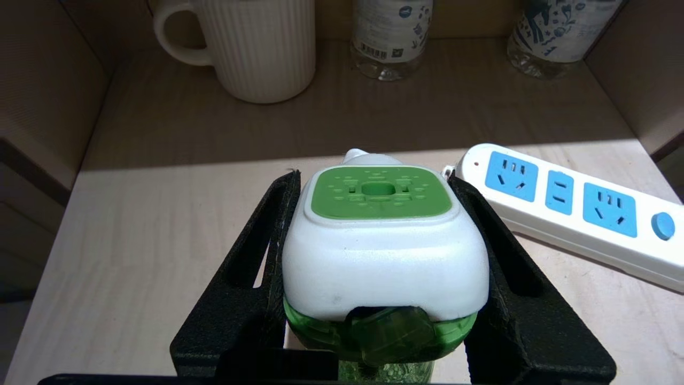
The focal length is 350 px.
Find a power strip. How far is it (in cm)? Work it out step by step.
Pixel: (582, 208)
Edge pixels: (557, 246), (583, 173)
Span in pixels = √((583 - 557)² + (246 - 173)²) = 77 px
Real span ≈ 5.4 cm
Distance from the camera = focal length · real span / span in pixels = 350 · 5.4 / 77 = 24.5 cm
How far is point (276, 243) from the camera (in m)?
0.091
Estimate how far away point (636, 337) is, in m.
0.218
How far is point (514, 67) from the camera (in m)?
0.345
